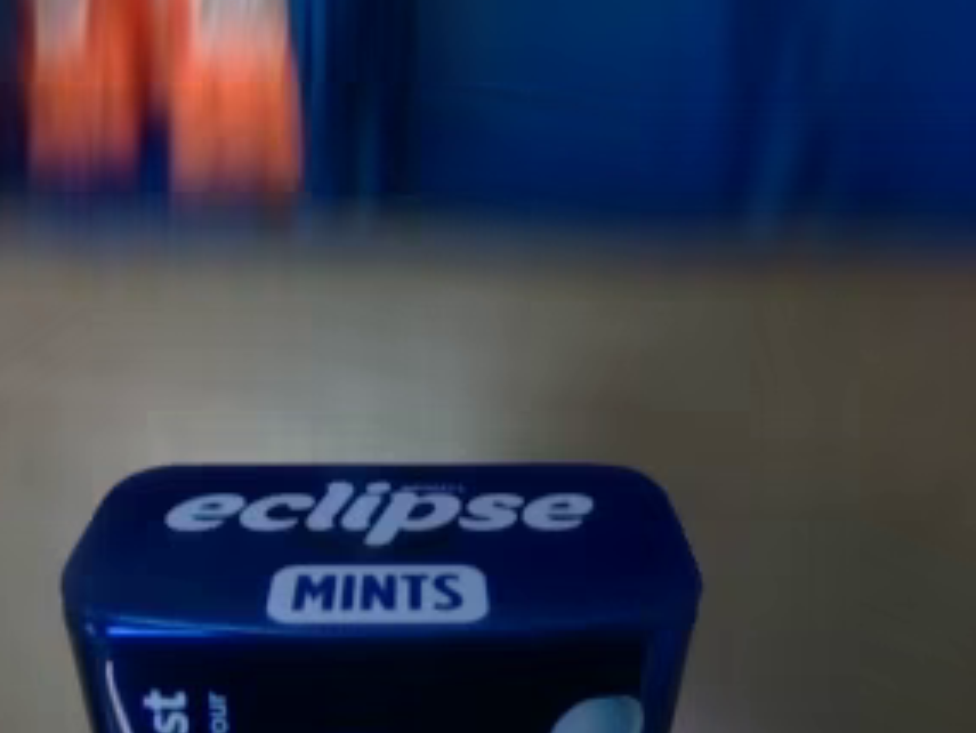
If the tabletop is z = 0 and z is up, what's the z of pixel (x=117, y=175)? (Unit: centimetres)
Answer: About 2.8cm.
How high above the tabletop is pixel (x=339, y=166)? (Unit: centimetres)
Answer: About 1.7cm.
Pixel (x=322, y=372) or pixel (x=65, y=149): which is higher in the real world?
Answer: Pixel (x=65, y=149).
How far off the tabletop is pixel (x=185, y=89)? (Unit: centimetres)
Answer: About 3.1cm.
